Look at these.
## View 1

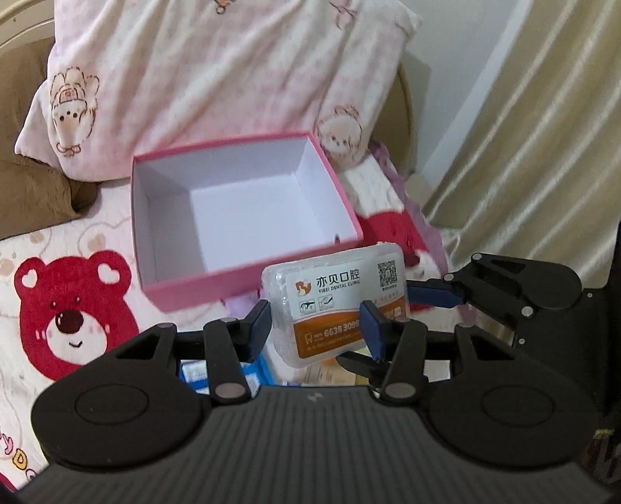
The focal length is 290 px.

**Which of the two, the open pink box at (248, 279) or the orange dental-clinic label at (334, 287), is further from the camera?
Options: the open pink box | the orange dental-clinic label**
the open pink box

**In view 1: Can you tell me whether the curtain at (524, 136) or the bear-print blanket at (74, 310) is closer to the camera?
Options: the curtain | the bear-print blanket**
the bear-print blanket

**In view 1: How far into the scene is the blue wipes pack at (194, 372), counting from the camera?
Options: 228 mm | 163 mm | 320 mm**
320 mm

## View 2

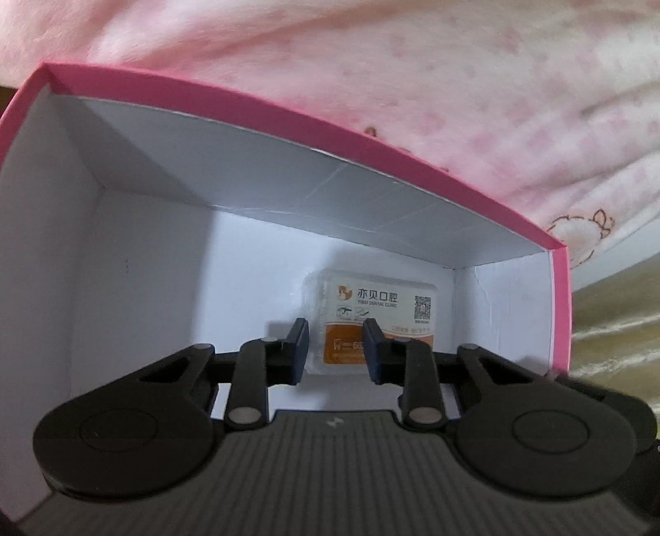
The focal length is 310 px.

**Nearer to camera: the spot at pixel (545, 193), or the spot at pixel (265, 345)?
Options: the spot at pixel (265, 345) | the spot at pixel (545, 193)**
the spot at pixel (265, 345)

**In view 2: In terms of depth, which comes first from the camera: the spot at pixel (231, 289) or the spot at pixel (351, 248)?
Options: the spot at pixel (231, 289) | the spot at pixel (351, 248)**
the spot at pixel (231, 289)

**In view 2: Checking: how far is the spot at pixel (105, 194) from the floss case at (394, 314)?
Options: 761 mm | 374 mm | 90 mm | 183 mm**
183 mm

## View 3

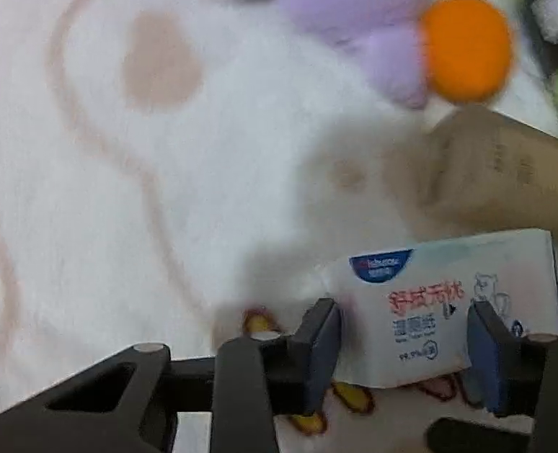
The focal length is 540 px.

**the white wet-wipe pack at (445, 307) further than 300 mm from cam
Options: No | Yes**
No

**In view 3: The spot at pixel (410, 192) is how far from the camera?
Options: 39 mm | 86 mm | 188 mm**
188 mm

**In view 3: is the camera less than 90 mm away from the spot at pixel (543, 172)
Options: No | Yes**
No

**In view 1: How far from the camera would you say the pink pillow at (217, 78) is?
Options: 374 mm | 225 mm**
374 mm

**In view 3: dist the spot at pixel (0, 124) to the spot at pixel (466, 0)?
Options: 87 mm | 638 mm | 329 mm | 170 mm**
170 mm

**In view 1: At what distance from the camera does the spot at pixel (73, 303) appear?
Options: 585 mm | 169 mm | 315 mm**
315 mm

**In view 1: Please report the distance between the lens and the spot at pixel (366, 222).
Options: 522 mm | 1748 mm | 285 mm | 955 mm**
522 mm

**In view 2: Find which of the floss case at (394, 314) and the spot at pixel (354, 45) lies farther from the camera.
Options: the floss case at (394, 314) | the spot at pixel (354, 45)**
the floss case at (394, 314)

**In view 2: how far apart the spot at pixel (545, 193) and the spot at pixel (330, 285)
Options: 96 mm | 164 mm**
164 mm

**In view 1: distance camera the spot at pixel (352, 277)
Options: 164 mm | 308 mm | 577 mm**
164 mm

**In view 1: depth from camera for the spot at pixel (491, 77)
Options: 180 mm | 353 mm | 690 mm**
690 mm

